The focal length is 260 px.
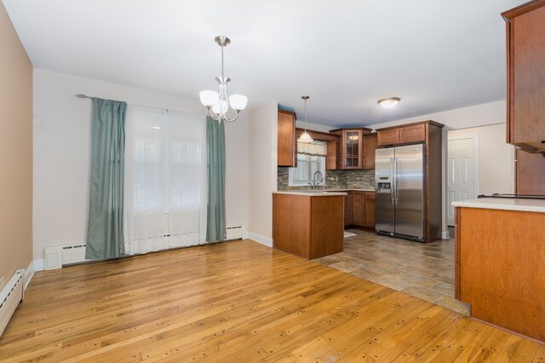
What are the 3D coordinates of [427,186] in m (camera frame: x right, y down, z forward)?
(2.85, 0.09, 4.79)

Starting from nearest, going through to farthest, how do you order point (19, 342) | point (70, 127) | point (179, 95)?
point (19, 342)
point (70, 127)
point (179, 95)

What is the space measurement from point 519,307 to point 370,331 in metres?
1.08

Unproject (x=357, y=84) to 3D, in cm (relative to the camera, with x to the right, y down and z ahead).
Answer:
(122, -139, 373)

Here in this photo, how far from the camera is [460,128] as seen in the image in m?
4.93

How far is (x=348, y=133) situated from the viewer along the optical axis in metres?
6.31

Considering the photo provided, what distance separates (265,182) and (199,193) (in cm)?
115

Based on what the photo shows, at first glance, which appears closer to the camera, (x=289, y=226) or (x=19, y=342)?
(x=19, y=342)

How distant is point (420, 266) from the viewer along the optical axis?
3.47 metres

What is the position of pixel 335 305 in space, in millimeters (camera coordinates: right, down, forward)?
(584, 1140, 2391)

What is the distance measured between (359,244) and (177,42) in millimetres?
4156

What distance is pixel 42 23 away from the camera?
7.64ft

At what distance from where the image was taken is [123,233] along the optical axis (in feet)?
12.3

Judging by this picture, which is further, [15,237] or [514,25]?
[15,237]

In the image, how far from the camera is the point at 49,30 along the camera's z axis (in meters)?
2.43

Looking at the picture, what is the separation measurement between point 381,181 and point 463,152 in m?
2.85

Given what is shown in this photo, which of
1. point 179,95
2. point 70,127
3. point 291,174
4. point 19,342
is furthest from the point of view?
point 291,174

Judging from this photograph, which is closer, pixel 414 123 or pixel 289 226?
pixel 289 226

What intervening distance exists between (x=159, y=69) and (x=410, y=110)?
4484 millimetres

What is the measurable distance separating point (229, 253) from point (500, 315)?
3.20m

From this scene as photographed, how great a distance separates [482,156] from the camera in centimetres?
620

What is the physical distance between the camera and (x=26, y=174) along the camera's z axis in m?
2.95

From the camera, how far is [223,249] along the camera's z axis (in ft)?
14.2
